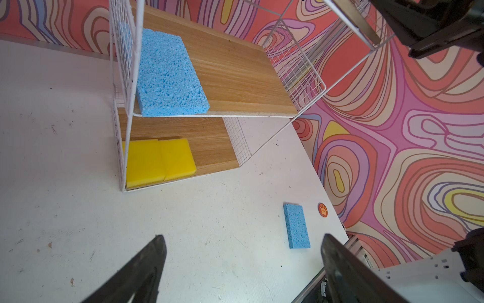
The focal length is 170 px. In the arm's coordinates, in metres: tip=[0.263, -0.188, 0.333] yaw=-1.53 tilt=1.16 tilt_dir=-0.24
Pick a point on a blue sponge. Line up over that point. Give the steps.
Blue sponge: pixel (170, 94)
Going straight down, the gripper lands at: (148, 270)
Gap right in the image ≈ -0.059 m, ignoring height (the point only appears right of the landing spot because of the viewpoint)
Gap up in the image ≈ 0.146 m
Image right, in the arm's axes = (cos(yaw), sin(yaw)) = (cos(-1.53), sin(-1.53)) = (0.041, -0.999)
Image up, in the arm's axes = (-sin(yaw), cos(yaw)) = (0.999, 0.041)
Move = gap right * image right + gap up * image up = -0.059 * (0.041, -0.999) + 0.146 * (0.999, 0.041) = (0.143, 0.065) m
Target = tip + move = (0.263, -0.188) + (0.143, 0.065) = (0.406, -0.123) m
Distance to move = sqrt(0.143^2 + 0.065^2) = 0.157 m
Lined up to begin with (within 0.02 m)? 0.157 >= 0.02, so no
